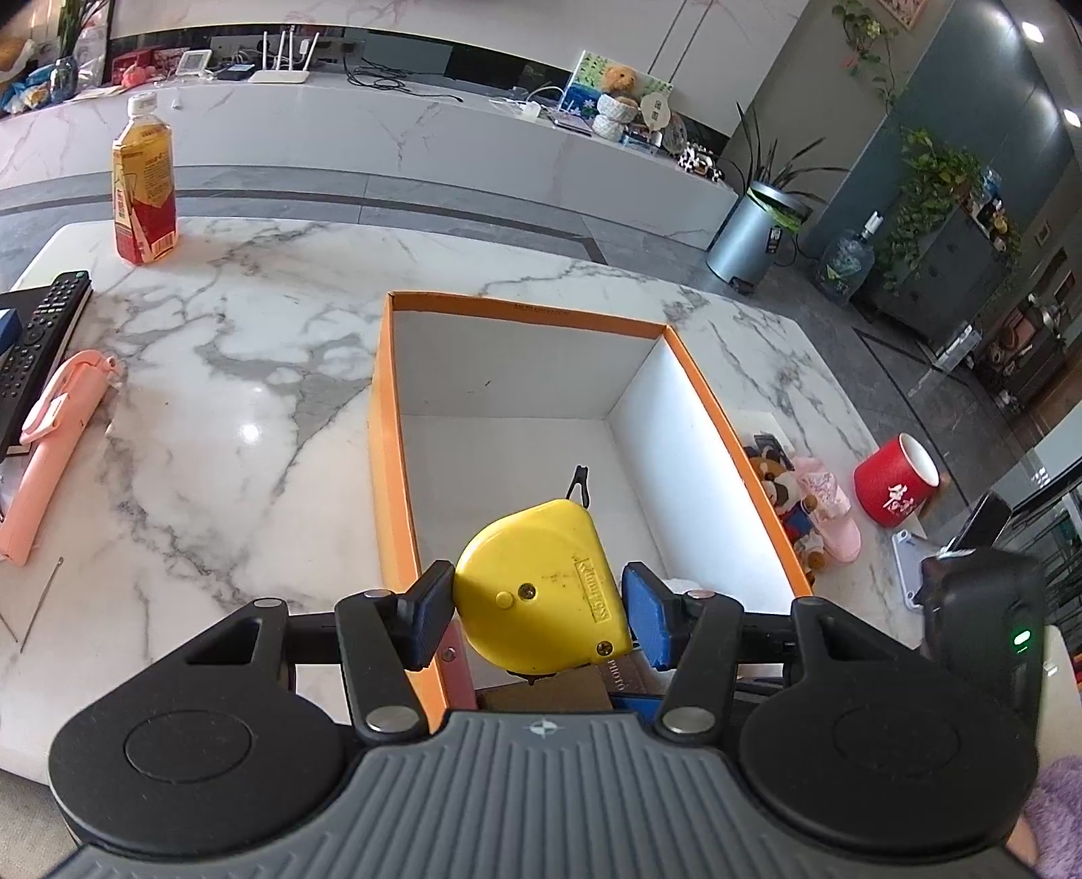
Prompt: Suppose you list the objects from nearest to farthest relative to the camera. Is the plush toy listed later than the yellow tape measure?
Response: yes

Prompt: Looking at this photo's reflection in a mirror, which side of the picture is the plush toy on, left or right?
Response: left

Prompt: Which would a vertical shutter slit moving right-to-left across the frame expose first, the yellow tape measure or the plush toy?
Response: the plush toy

